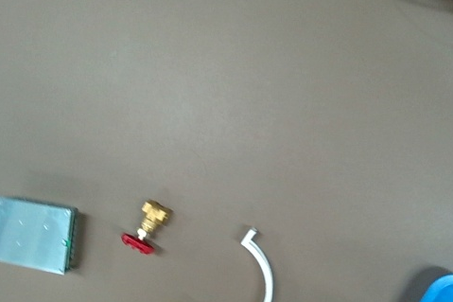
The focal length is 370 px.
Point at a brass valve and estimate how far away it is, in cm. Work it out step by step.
Position in the image: (148, 227)
Edges: (141, 237), (159, 205)
Size in pixels = √((159 - 141)² + (237 - 205)²) = 37 px
Actual size ≈ 5.6 cm
Distance from the camera = focal length × actual size / size in pixels = 370 × 5.6 / 37 = 56.0 cm
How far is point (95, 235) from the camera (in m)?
0.581
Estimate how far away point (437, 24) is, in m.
0.500
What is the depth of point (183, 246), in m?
0.562
